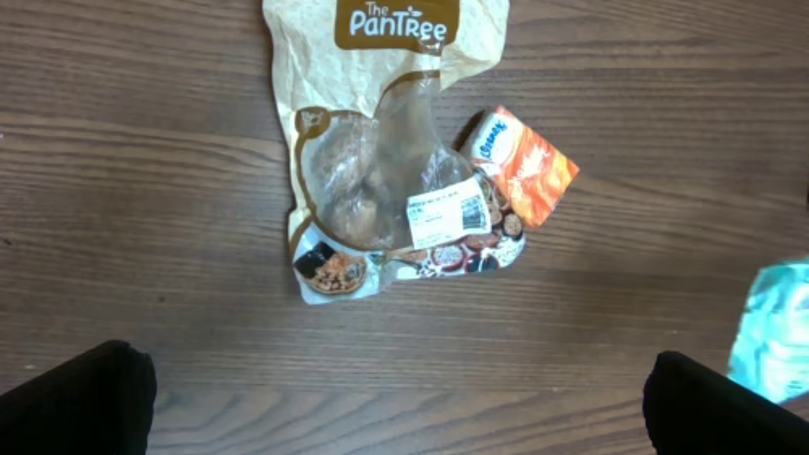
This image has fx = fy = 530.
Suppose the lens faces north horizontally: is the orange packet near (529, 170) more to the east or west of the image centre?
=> east
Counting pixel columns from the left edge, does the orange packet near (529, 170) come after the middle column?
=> yes
